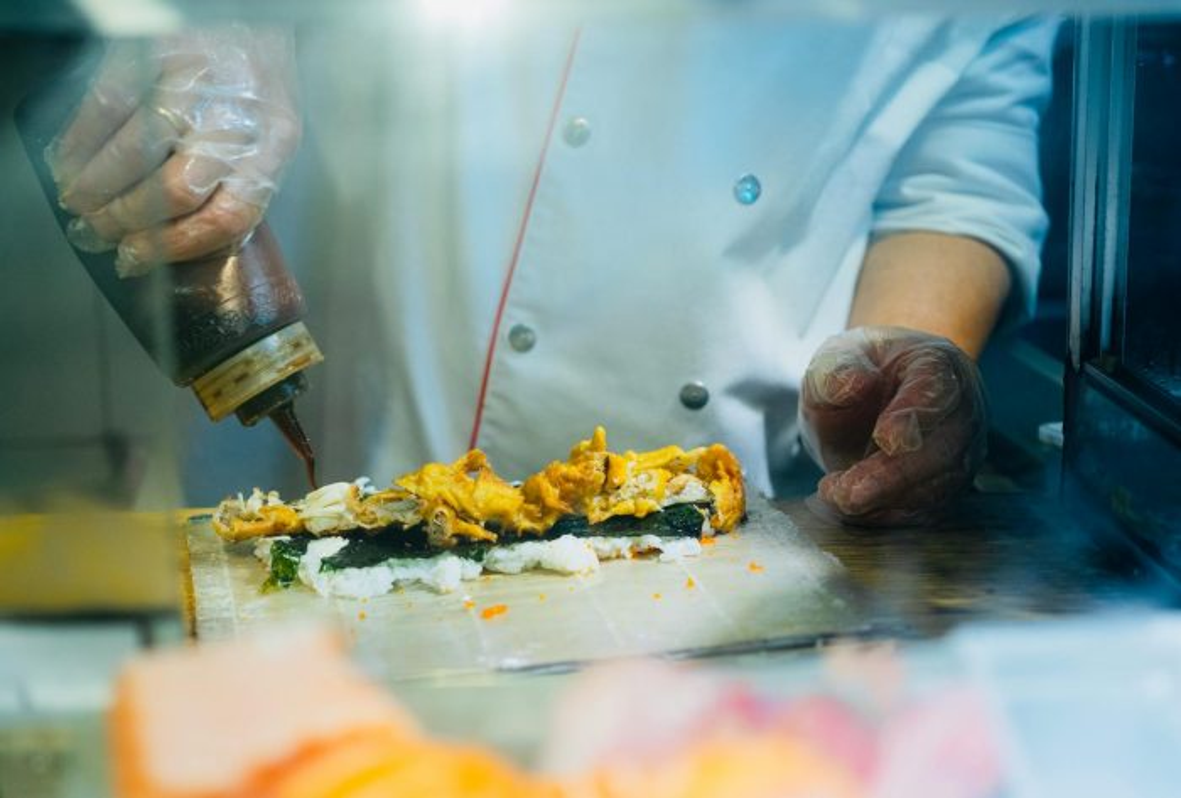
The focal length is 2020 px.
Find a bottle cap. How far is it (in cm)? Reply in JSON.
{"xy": [255, 370], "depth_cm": 85.4}
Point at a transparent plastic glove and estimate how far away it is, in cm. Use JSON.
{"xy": [177, 145], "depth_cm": 81.9}
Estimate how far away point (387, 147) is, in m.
1.091
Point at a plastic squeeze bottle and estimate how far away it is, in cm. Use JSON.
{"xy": [198, 304], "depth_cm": 83.2}
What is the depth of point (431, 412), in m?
1.091
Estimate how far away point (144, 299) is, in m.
0.819
